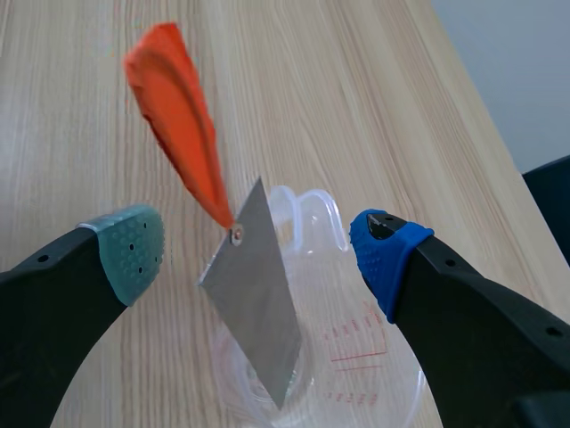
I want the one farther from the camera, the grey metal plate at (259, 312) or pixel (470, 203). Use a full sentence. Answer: Between the grey metal plate at (259, 312) and pixel (470, 203), the more distant from the lens is pixel (470, 203).
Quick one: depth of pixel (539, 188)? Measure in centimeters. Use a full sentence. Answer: The estimated depth of pixel (539, 188) from the camera is 52.9 cm.
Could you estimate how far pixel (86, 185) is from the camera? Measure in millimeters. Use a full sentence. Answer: Seen from the camera, pixel (86, 185) lies at a depth of 224 mm.
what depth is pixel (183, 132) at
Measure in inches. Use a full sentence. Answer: Along the camera's viewing axis, pixel (183, 132) is 3.3 in out.
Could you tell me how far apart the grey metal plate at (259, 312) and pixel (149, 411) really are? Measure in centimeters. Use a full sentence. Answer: As the crow flies, the grey metal plate at (259, 312) to pixel (149, 411) is 10.0 cm.
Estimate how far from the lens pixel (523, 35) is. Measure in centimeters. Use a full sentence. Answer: Looking through the camera, pixel (523, 35) is about 80.1 cm away.
